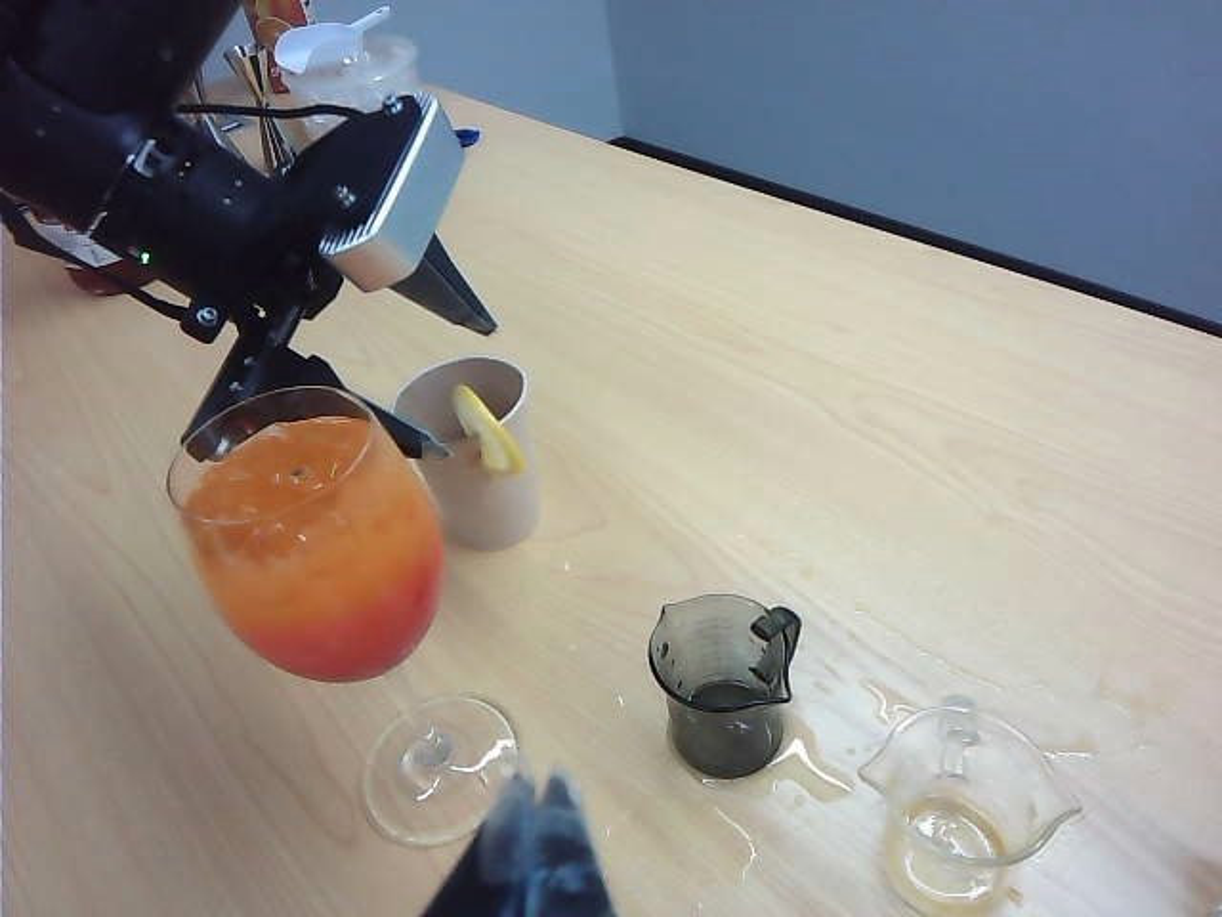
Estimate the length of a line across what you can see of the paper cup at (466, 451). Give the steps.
Real size ≈ 11.1 cm
Edge pixels: (457, 357), (477, 549)
Size in pixels = √((477 - 457)² + (549 - 357)²) = 193 px
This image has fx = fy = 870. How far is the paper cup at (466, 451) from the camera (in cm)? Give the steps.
Distance = focal length × real size / size in pixels = 870 × 11.1 / 193 = 50.0 cm
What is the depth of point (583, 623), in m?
0.459
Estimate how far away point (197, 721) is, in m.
0.445
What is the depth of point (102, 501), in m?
0.588
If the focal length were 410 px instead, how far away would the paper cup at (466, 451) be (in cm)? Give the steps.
Distance = focal length × real size / size in pixels = 410 × 11.1 / 193 = 23.6 cm
